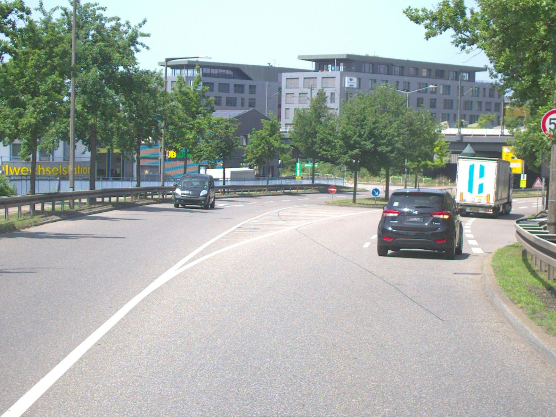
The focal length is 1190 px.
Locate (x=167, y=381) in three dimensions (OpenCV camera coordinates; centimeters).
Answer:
(-87, 134, 930)

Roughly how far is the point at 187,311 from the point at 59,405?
19.4ft

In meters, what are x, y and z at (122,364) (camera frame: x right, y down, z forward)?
(-1.31, 1.30, 10.03)

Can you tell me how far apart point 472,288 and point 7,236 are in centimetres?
1375

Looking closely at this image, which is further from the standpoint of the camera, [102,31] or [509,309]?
[102,31]

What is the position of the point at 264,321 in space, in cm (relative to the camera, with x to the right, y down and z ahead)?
(-15, 126, 1331)

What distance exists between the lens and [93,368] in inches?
383

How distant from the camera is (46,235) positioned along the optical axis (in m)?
29.5

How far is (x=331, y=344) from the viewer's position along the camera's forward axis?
11654 millimetres

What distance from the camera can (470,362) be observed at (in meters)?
10.6

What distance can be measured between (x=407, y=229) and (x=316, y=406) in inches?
717

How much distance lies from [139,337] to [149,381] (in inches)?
97.8

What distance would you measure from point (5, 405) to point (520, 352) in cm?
541

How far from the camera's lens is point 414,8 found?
29.0 meters

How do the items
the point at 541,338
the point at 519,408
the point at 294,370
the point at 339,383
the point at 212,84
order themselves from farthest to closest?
1. the point at 212,84
2. the point at 541,338
3. the point at 294,370
4. the point at 339,383
5. the point at 519,408

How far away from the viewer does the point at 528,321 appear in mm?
13119

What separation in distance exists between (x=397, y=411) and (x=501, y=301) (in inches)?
349

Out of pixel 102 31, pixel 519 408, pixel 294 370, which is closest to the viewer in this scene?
pixel 519 408

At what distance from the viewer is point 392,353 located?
1114 cm

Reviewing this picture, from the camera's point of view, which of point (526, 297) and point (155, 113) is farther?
point (155, 113)

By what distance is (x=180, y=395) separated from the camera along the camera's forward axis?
8.60 m

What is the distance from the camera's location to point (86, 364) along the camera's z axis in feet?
32.6

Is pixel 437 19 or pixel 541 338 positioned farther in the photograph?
pixel 437 19
